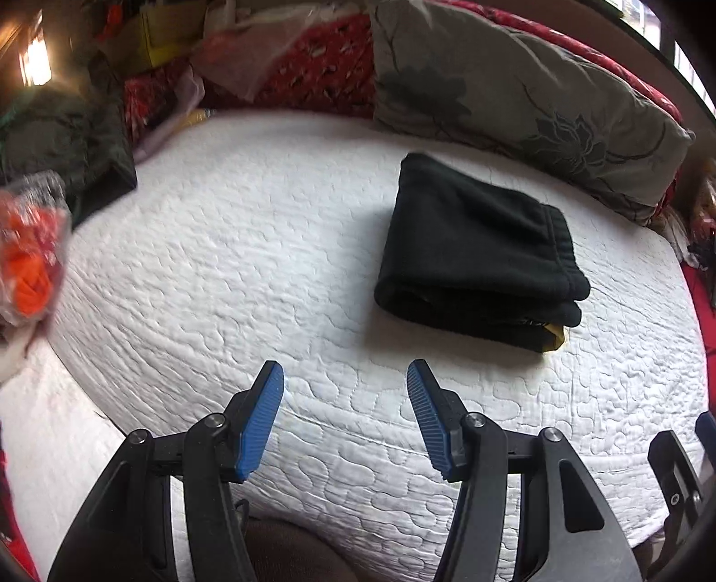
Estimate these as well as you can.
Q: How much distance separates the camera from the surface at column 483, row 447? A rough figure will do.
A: 6 cm
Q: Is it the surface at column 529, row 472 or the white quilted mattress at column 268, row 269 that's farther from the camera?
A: The white quilted mattress at column 268, row 269
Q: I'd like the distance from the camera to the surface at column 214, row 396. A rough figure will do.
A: 18 cm
